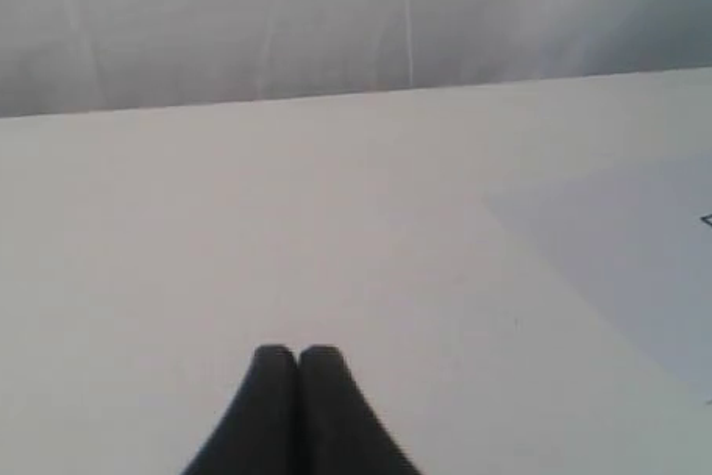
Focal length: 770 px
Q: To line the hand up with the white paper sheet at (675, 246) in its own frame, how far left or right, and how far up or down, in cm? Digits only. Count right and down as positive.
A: [23.2, 12.0]
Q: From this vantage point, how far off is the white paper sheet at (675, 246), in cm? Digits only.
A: 46.6
